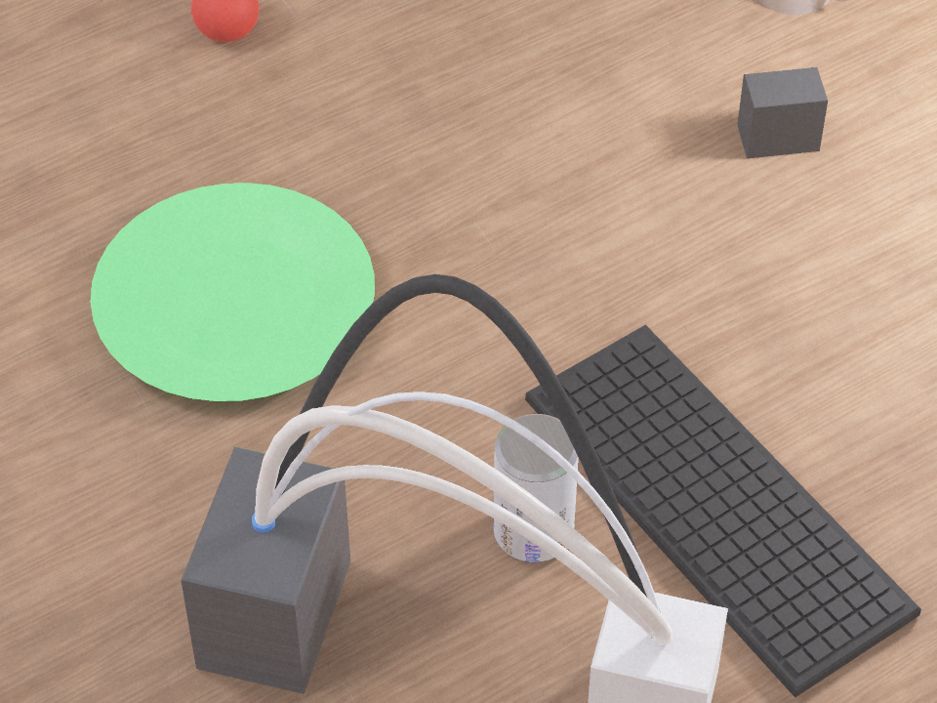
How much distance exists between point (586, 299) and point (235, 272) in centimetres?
31.3

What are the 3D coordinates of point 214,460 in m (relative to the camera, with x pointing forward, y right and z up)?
(2.030, -0.214, -0.092)

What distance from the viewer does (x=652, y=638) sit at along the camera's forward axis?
71.02 inches

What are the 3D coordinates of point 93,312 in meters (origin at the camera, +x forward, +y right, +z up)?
(2.105, -0.328, 0.034)

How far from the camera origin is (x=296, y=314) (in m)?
2.12

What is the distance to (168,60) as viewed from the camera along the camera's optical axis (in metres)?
2.33

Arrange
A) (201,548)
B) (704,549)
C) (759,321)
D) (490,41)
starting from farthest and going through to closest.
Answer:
(490,41) > (759,321) > (704,549) > (201,548)

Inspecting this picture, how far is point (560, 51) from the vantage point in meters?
2.33

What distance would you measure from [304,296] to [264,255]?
0.200 ft

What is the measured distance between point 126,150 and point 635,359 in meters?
0.53

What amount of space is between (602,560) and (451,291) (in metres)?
0.23

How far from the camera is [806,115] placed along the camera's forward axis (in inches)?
86.92

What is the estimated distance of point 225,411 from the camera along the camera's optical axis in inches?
81.19

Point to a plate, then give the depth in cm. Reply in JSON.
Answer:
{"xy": [230, 291], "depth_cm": 214.0}

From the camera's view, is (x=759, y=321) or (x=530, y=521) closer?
(x=530, y=521)

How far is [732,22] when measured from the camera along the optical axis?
7.729ft

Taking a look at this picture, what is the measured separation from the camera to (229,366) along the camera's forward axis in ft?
6.84

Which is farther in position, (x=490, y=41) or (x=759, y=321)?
(x=490, y=41)
